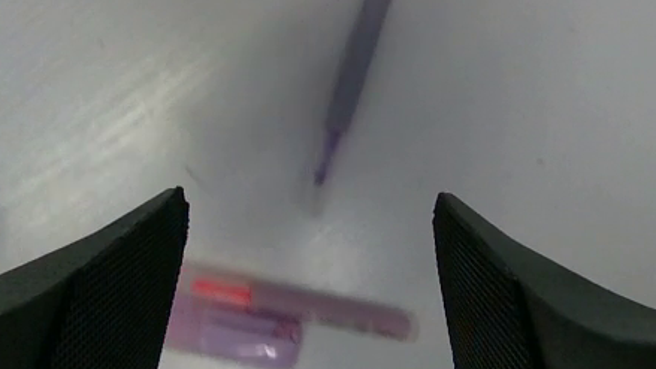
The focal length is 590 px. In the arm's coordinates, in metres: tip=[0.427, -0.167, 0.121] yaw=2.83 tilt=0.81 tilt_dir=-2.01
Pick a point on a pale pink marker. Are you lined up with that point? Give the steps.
Pale pink marker: pixel (281, 320)
Going straight down, the gripper lands at: (286, 153)
Gap right in the image ≈ -0.002 m
Gap up in the image ≈ -0.073 m
Image right, in the arm's axes = (cos(yaw), sin(yaw)) = (cos(2.83), sin(2.83)) = (-0.952, 0.307)
Image up, in the arm's axes = (-sin(yaw), cos(yaw)) = (-0.307, -0.952)
Move = gap right × image right + gap up × image up = -0.002 × (-0.952, 0.307) + (-0.073) × (-0.307, -0.952) = (0.024, 0.069) m
Goal = tip + move = (0.427, -0.167) + (0.024, 0.069) = (0.451, -0.098) m
Length of the move = √(0.024² + 0.069²) = 0.073 m
Lined up (within 0.02 m)? 0.073 ≥ 0.02, so no
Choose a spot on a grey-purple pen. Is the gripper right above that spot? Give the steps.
Grey-purple pen: pixel (356, 61)
Going straight down, the gripper lands at: (286, 153)
Gap right in the image ≈ 0.030 m
Gap up in the image ≈ 0.041 m
Image right, in the arm's axes = (cos(yaw), sin(yaw)) = (cos(2.83), sin(2.83)) = (-0.952, 0.307)
Image up, in the arm's axes = (-sin(yaw), cos(yaw)) = (-0.307, -0.952)
Move = gap right × image right + gap up × image up = 0.030 × (-0.952, 0.307) + 0.041 × (-0.307, -0.952) = (-0.041, -0.030) m
Goal = tip + move = (0.427, -0.167) + (-0.041, -0.030) = (0.386, -0.197) m
Length of the move = √((-0.041)² + (-0.030)²) = 0.051 m
Lined up (within 0.02 m)? 0.051 ≥ 0.02, so no
